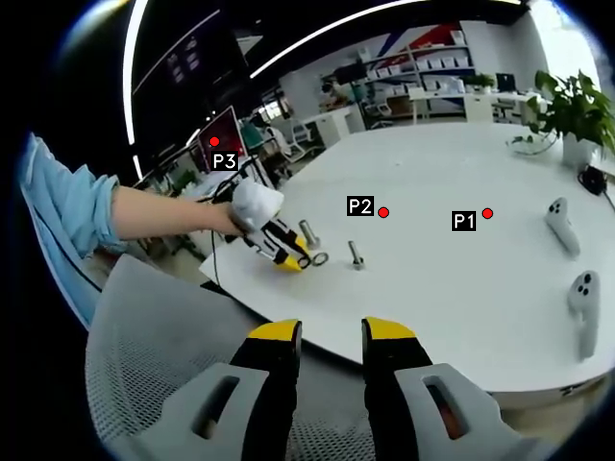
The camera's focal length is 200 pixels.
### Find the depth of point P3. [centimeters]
80.3

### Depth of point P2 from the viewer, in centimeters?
44.5

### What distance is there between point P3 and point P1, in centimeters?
105.2

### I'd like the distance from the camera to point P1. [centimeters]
30.9

